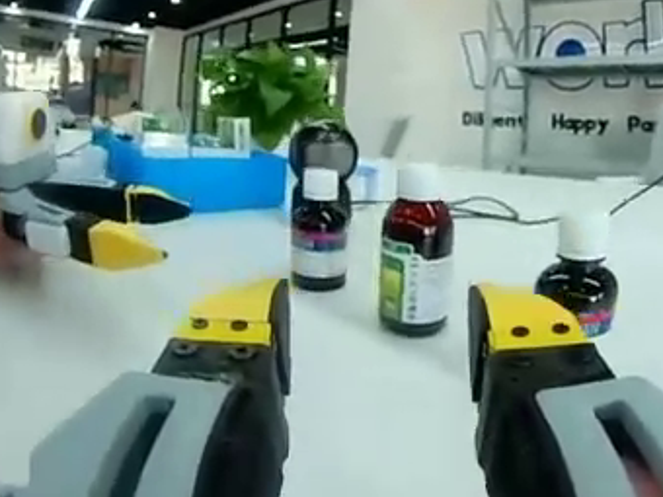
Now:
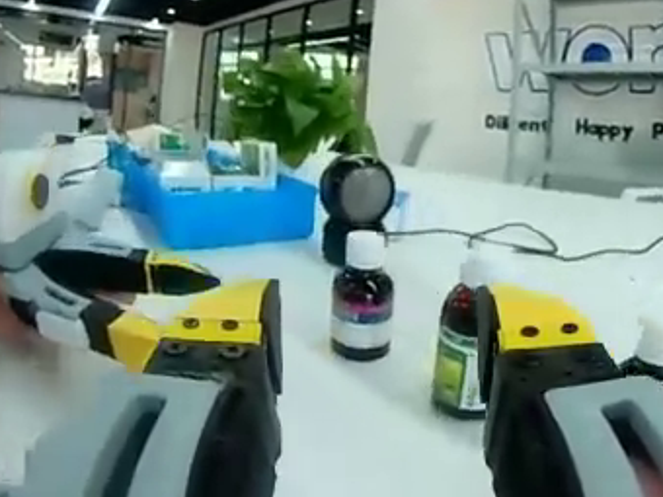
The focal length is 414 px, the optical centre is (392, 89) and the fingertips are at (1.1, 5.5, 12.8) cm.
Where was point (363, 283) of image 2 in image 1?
[318, 214]
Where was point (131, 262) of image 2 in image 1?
[113, 191]
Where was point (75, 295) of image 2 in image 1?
[61, 209]
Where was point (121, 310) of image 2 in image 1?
[102, 219]
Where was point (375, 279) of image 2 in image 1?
[329, 211]
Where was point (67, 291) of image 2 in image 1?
[54, 206]
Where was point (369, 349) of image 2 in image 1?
[327, 279]
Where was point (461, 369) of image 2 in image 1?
[400, 279]
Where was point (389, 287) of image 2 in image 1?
[343, 220]
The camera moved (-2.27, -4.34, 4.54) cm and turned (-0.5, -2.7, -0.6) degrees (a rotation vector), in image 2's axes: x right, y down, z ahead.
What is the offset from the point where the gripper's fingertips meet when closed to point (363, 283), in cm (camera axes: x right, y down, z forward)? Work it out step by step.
Same point in image 1: (318, 214)
Lens distortion: too large to triangulate
Depth: about 27.3 cm
Right of the camera: about -2.1 cm
Down from the camera: about 13.9 cm
From the fingertips = (right, down, depth) - fingertips = (-2.1, 13.9, 27.3) - (1.1, 5.5, 12.8) = (-3.2, 8.4, 14.5) cm
Between the fingers? no
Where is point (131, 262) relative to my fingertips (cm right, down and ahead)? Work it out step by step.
Same point in image 1: (113, 191)
Lens distortion: too large to triangulate
Depth: about 22.4 cm
Right of the camera: about -17.9 cm
Down from the camera: about 11.9 cm
From the fingertips = (right, down, depth) - fingertips = (-17.9, 11.9, 22.4) - (1.1, 5.5, 12.8) = (-19.0, 6.4, 9.6) cm
Between the fingers? no
